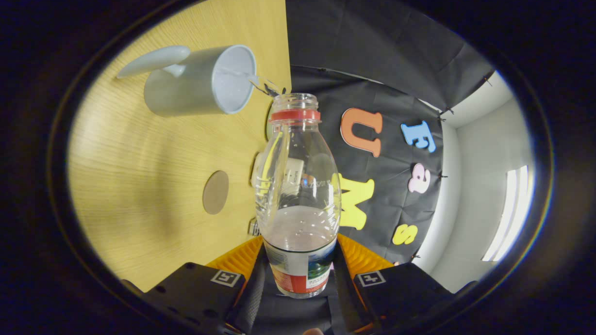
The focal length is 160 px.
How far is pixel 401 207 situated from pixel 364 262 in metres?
1.096

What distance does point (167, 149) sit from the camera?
0.188 meters

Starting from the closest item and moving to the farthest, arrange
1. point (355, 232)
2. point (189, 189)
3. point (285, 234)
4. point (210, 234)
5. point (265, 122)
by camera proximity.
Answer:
1. point (285, 234)
2. point (189, 189)
3. point (210, 234)
4. point (265, 122)
5. point (355, 232)

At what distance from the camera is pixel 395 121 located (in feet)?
3.111

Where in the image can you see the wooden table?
[144, 188]

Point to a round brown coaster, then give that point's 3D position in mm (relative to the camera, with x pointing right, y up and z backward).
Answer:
(216, 192), at (-204, -68, -355)

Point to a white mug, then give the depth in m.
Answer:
(202, 81), 0.084 m

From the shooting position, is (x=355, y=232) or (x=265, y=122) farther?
(x=355, y=232)

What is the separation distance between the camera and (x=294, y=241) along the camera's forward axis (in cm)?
9.0

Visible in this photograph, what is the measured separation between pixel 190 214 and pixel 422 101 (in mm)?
1679

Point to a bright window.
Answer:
[511, 215]

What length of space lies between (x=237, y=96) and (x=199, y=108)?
3.8 cm

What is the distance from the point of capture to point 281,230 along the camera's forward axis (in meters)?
0.091

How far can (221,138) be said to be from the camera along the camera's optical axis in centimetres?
34.3

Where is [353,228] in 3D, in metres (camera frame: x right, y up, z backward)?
(0.331, -0.417, -0.847)

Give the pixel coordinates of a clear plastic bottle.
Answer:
(297, 188)

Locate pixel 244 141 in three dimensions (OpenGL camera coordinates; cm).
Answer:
(-16.6, 9.5, -47.3)

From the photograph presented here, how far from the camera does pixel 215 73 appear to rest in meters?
0.084

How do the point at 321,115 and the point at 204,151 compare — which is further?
the point at 321,115

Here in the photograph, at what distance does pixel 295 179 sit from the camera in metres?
0.089

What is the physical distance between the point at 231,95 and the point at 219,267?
153 mm

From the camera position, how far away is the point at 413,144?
0.958 metres
